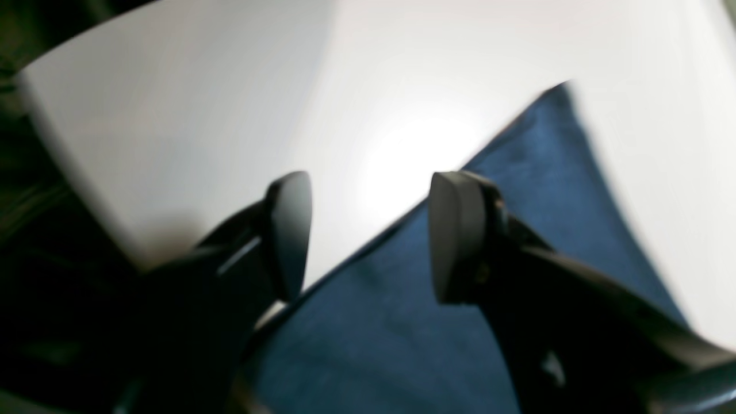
**Question:** How far do you reckon the spot at <401, 366> is from the spot at <571, 220>? (Unit: mm)
**Answer:** In the real scene, the spot at <401, 366> and the spot at <571, 220> are separated by 184 mm, point to point.

**Question:** Would the spot at <451, 21> be more than 420 mm from the camera in this shot? (yes/no)
**Answer:** no

**Question:** I need to know which is nearer the camera, the spot at <492, 384> or the spot at <645, 83>.
**Answer:** The nearer to the camera, of the spot at <492, 384> and the spot at <645, 83>, is the spot at <492, 384>.

**Question:** If you stretched a string from the spot at <257, 29> straight to the spot at <492, 384>, how long would it be? (Unit: mm)
**Answer:** The spot at <257, 29> and the spot at <492, 384> are 281 mm apart.

